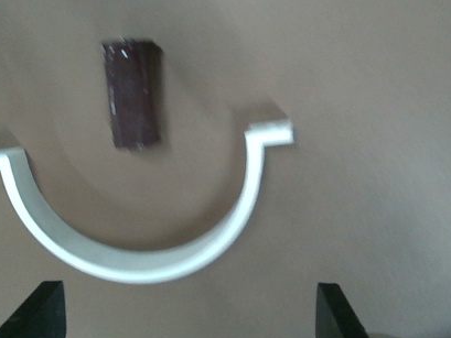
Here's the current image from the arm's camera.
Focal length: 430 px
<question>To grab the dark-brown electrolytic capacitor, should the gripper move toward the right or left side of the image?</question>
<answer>Left.</answer>
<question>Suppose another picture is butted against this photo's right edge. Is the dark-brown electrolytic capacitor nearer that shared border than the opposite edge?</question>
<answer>No.</answer>
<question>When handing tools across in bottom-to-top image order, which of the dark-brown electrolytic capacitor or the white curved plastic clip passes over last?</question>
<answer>The dark-brown electrolytic capacitor.</answer>
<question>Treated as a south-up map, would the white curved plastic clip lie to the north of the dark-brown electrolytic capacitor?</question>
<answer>Yes.</answer>
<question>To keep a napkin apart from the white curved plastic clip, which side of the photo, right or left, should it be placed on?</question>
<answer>Right.</answer>
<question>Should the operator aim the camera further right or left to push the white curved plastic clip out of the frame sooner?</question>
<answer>Right.</answer>
